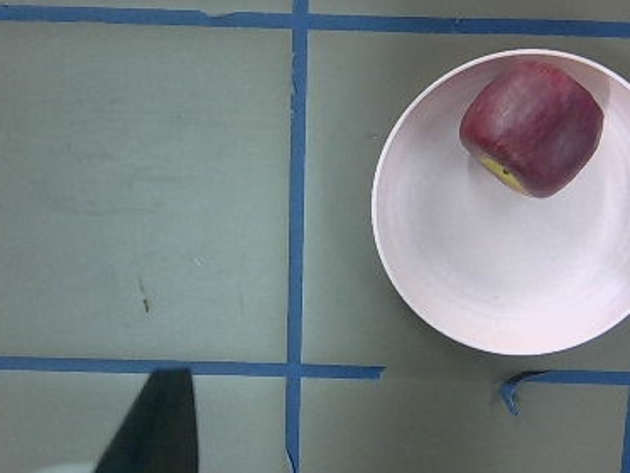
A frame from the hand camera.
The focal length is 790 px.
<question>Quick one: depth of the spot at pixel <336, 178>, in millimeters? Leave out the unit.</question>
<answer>518</answer>
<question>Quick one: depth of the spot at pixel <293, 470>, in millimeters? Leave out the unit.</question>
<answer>570</answer>
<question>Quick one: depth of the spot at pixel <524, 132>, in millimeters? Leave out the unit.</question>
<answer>429</answer>
